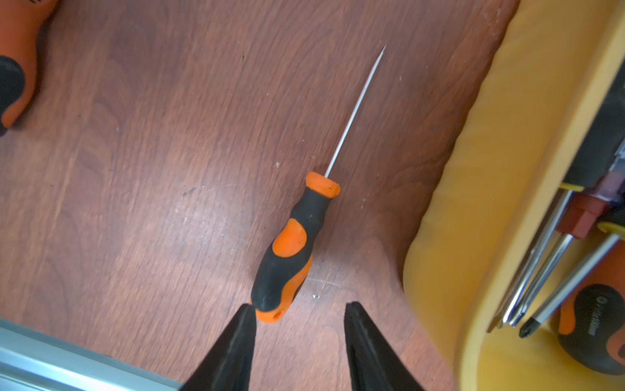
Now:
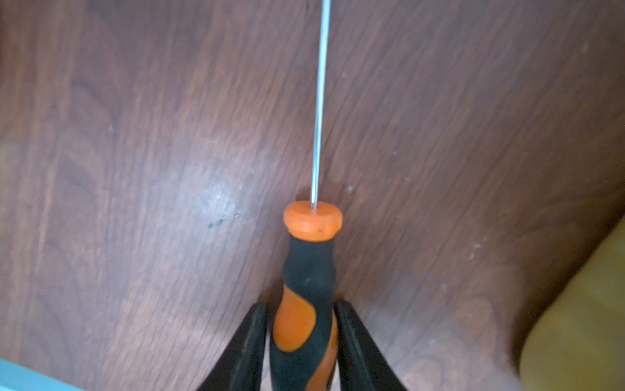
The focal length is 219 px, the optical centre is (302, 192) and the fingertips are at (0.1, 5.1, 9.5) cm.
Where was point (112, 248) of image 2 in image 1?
[112, 214]
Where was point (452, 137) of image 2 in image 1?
[336, 129]
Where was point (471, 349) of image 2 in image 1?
[374, 279]
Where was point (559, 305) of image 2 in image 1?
[418, 237]
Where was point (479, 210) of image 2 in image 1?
[361, 175]
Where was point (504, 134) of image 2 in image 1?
[366, 127]
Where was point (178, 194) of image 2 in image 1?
[162, 172]
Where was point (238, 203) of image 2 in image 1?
[203, 177]
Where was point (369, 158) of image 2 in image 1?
[288, 144]
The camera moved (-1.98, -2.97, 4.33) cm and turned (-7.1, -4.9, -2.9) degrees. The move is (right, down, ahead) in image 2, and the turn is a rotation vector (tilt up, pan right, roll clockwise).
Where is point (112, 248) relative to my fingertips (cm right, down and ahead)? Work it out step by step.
Match in image 1: (112, 214)
Lens distortion: small
Without the rotation = (112, 214) rotated by (7.1, 4.9, 2.9) degrees = (143, 178)
Parallax in y = 178 - 248 = -70 px
Pixels from centre = 178 - 192 = -14 px
Depth = (focal length × move down - pixels from centre × move ahead) / parallax = (219 × (-2.97) - (-14) × 4.33) / (-70) = (-650.43 - (-60.62)) / (-70) = -589.81 / (-70) = 8.4 cm
Right of the camera ≈ -7.3 cm
Down from the camera ≈ 2.0 cm
From the fingertips = (right, down, depth) - fingertips = (-7.3, 2.0, 8.4) - (0.1, 5.1, 9.5) = (-7.4, -3.1, -1.1) cm
Between the fingers? no
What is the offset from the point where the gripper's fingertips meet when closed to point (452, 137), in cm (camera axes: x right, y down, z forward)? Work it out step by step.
Match in image 1: (336, 129)
Lens distortion: small
Without the rotation = (336, 129) rotated by (7.1, 4.9, 2.9) degrees = (362, 99)
Parallax in x = 362 - 452 = -90 px
Pixels from centre = 362 - 302 = 60 px
Depth = (focal length × move right - pixels from centre × move ahead) / parallax = (219 × (-1.98) - 60 × 4.33) / (-90) = (-433.62 - 259.8) / (-90) = -693.42 / (-90) = 7.7 cm
Right of the camera = (x - centre x) × depth / focal length = (452 - 302) × 7.7 / 219 = 5.3 cm
Down from the camera = (y - centre y) × depth / focal length = (137 - 192) × 7.7 / 219 = -1.9 cm
From the fingertips = (right, down, depth) - fingertips = (5.3, -1.9, 7.7) - (0.1, 5.1, 9.5) = (5.2, -7.0, -1.8) cm
Between the fingers? no
